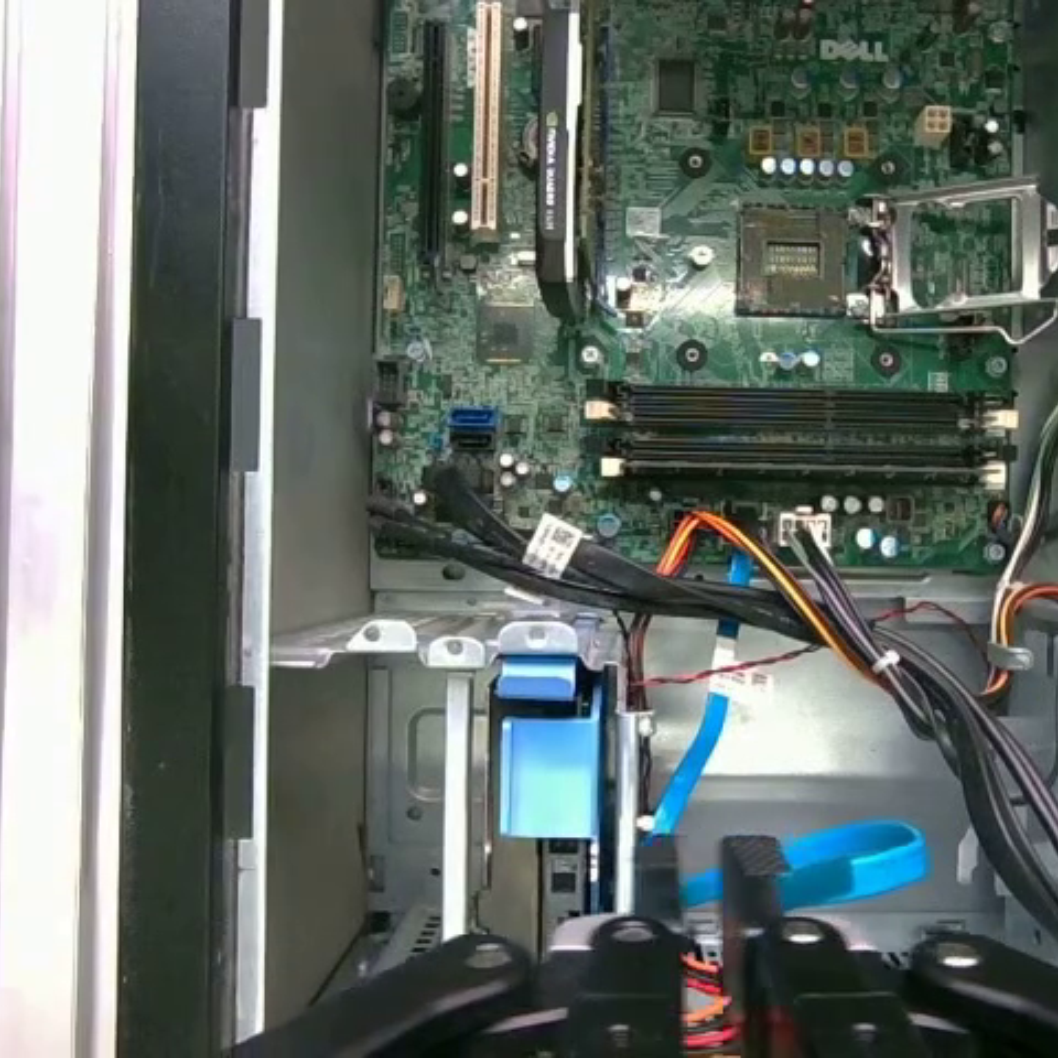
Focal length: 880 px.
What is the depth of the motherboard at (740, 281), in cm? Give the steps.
Physical span ≈ 24.1 cm
Edge pixels: (380, 275), (1001, 286)
Span in the image = sqrt((1001 - 380)^2 + (286 - 275)^2) = 621 px
Depth = focal length * physical span / span in the image = 880 * 24.1 / 621 = 34.2 cm
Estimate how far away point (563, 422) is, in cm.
33.7
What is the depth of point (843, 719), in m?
0.357
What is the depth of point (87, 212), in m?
0.353
